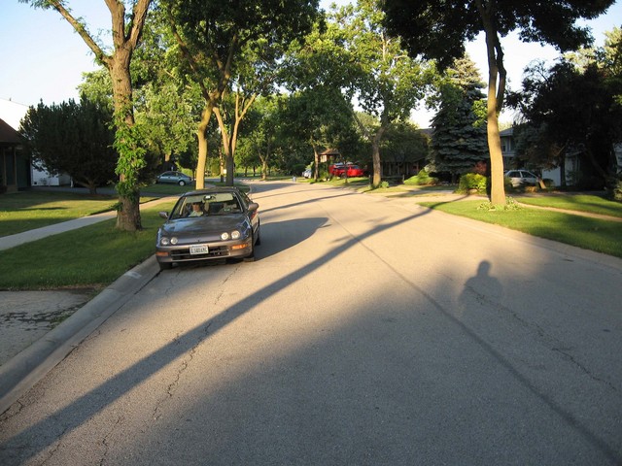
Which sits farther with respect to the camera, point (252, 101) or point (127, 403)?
point (252, 101)

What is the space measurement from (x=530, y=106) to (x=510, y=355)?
2808 centimetres

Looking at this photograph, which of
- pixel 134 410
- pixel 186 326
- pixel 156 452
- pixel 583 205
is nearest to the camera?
pixel 156 452

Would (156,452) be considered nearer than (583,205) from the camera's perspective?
Yes

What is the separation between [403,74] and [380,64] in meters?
1.66

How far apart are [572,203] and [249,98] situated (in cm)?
2391

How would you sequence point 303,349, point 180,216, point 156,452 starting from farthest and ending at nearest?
point 180,216, point 303,349, point 156,452

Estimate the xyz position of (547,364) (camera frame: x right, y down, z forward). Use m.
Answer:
(2.04, 1.14, 4.61)

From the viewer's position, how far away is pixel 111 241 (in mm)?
12750

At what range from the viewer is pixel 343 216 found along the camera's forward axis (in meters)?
19.4

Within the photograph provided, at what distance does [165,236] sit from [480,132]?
132ft

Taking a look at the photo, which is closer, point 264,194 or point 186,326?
point 186,326

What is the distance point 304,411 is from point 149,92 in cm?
3924

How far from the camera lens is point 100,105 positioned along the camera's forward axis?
3241cm

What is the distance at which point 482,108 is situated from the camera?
20.4 m

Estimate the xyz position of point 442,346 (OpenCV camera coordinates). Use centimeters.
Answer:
(127, 109, 514)

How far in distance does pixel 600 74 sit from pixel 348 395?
29.2 m

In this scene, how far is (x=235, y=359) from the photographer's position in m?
4.95

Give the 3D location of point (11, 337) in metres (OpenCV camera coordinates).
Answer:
(-3.16, 1.10, 5.62)

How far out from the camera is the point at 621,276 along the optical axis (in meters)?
8.28

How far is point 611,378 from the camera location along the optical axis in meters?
4.28

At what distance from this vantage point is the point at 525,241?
12.4 metres

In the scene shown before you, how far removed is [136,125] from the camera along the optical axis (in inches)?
535
